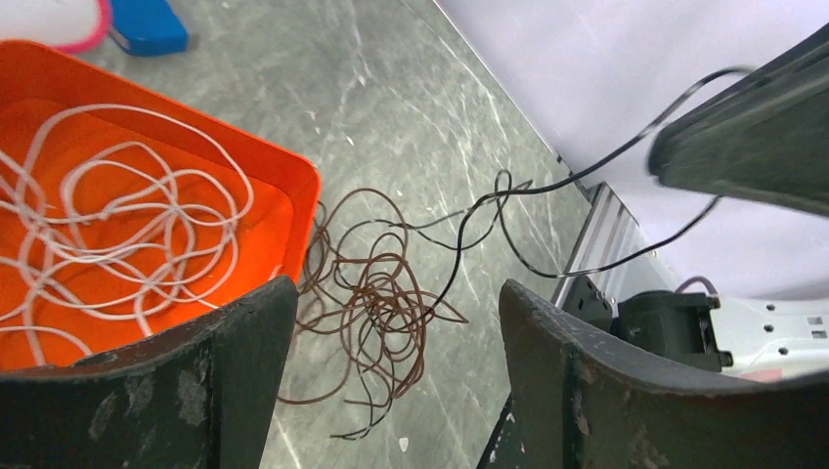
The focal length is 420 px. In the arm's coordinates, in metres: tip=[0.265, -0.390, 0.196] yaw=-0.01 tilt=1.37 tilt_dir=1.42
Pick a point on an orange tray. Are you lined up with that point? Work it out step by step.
Orange tray: at (50, 83)
Spot straight below the gripper: (255, 355)
Offset right in the picture ≈ -0.150 m
Offset up in the picture ≈ 0.136 m
Picture right, in the arm's axes = (cos(yaw), sin(yaw)) = (cos(-0.01), sin(-0.01)) = (1.000, -0.010)
Picture up, in the arm's axes = (-sin(yaw), cos(yaw)) = (0.010, 1.000)
Move = offset right × picture right + offset up × picture up = -0.150 × (1.000, -0.010) + 0.136 × (0.010, 1.000) = (-0.149, 0.138) m
Goal = tip + move = (0.265, -0.390) + (-0.149, 0.138) = (0.116, -0.252) m
Length of the move = √((-0.149)² + 0.138²) = 0.203 m
Lined up (within 0.02 m)? 0.203 ≥ 0.02, so no
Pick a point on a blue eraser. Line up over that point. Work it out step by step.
Blue eraser: at (151, 33)
Spot straight below the gripper: (255, 355)
Offset right in the picture ≈ -0.115 m
Offset up in the picture ≈ 0.205 m
Picture right, in the arm's axes = (cos(yaw), sin(yaw)) = (cos(-0.01), sin(-0.01)) = (1.000, -0.010)
Picture up, in the arm's axes = (-sin(yaw), cos(yaw)) = (0.010, 1.000)
Move = offset right × picture right + offset up × picture up = -0.115 × (1.000, -0.010) + 0.205 × (0.010, 1.000) = (-0.113, 0.206) m
Goal = tip + move = (0.265, -0.390) + (-0.113, 0.206) = (0.152, -0.184) m
Length of the move = √((-0.113)² + 0.206²) = 0.235 m
Lined up before moving (within 0.02 m)? 0.235 ≥ 0.02, so no
